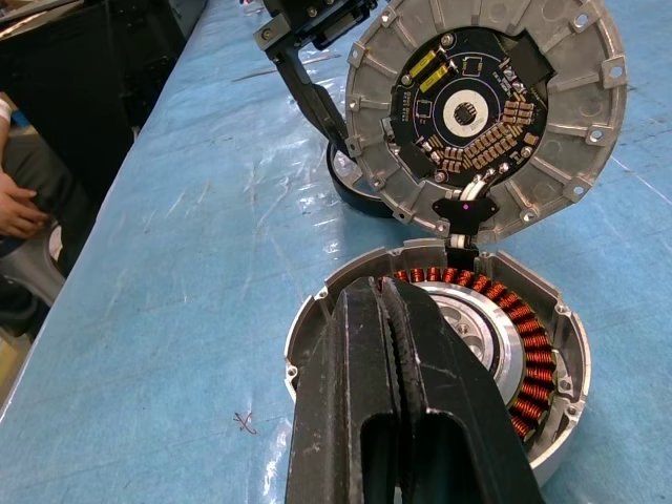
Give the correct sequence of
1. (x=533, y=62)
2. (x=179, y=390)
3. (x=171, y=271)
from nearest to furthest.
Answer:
(x=533, y=62) < (x=179, y=390) < (x=171, y=271)

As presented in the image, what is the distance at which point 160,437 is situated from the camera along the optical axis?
6.93 inches

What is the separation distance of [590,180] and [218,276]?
0.187m

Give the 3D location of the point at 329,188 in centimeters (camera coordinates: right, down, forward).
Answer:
(0.0, -4.3, 27.6)

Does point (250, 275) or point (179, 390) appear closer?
point (179, 390)

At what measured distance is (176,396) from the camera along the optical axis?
0.618ft

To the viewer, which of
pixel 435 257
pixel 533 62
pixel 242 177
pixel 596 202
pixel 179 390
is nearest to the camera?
pixel 533 62

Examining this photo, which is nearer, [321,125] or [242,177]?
[321,125]

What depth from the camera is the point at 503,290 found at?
5.97 inches

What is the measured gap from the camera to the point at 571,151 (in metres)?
0.133

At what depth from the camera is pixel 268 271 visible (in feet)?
0.765

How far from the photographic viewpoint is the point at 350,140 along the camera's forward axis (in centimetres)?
17.0

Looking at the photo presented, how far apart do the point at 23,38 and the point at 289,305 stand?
32.37 inches

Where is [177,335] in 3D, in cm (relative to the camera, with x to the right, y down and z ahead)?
(-7.9, 4.2, 21.5)

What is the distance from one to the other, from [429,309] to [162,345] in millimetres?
174

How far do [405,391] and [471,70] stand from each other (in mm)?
121

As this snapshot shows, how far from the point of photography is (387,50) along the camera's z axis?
150 millimetres

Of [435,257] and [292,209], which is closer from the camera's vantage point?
[435,257]

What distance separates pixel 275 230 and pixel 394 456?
0.678ft

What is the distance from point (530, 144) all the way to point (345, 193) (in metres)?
0.119

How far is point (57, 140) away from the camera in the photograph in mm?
839

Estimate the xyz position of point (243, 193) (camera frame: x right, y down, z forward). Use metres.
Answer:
(-0.062, -0.043, 0.298)

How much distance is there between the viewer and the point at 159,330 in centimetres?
22.1
